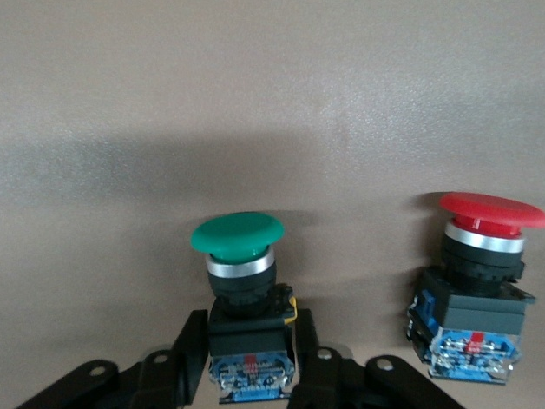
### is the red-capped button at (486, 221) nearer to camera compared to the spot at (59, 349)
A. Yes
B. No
A

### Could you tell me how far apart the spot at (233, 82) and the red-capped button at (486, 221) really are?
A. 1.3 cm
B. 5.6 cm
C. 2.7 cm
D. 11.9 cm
D

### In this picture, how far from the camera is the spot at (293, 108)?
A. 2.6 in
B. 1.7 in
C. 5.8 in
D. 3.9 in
C

